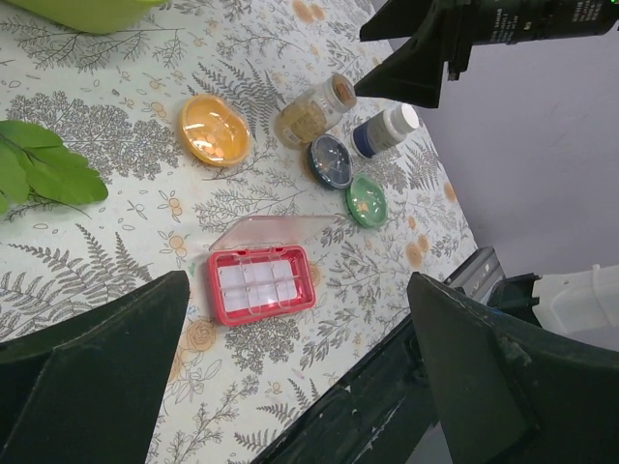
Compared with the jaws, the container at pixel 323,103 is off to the right.
